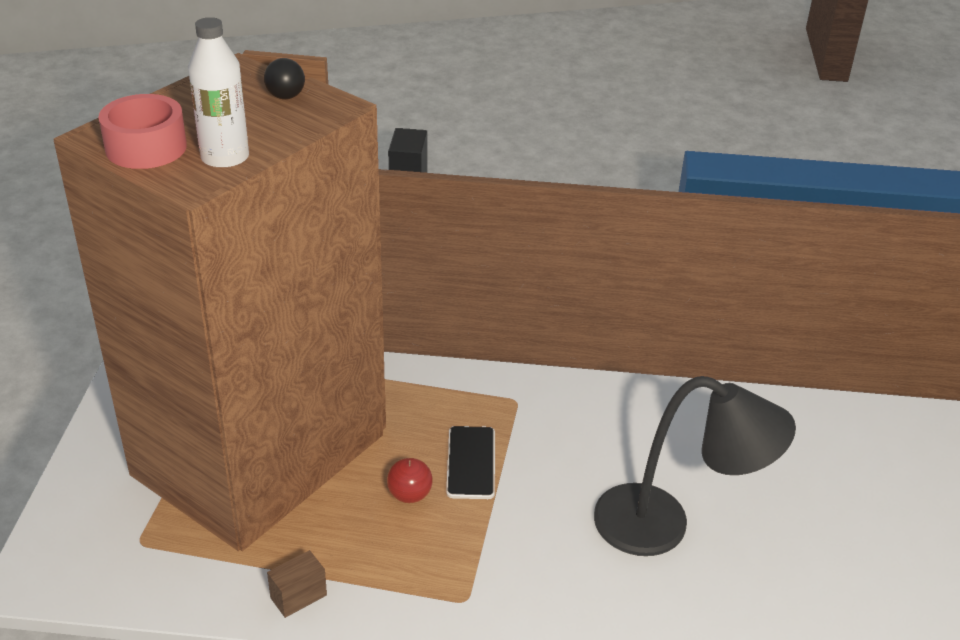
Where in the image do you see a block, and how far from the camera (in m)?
[297, 583], 1.608 m

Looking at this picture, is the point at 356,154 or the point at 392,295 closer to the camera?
the point at 356,154

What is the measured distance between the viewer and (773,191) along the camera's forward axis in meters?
2.75

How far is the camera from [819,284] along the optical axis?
2228 millimetres

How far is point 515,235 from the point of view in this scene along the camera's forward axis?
2.23 m

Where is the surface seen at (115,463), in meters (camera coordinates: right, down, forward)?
(-0.572, 0.225, 1.853)

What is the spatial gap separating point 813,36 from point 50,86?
289.8cm

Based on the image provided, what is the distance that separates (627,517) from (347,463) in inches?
17.53

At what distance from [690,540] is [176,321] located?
81.8 centimetres

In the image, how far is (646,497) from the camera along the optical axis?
1743 millimetres

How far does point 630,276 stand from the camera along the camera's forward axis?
2259mm

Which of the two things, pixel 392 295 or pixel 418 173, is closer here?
pixel 418 173

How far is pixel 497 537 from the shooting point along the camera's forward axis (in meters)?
1.76

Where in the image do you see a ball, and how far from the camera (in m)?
[284,78], 1.522 m

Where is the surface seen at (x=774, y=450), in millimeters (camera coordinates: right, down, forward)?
(397, 176, 1589)

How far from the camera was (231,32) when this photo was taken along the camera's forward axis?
15.084ft

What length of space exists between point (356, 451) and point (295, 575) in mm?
294

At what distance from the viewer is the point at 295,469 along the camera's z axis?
174.7 centimetres

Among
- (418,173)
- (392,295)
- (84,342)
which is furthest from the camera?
(84,342)
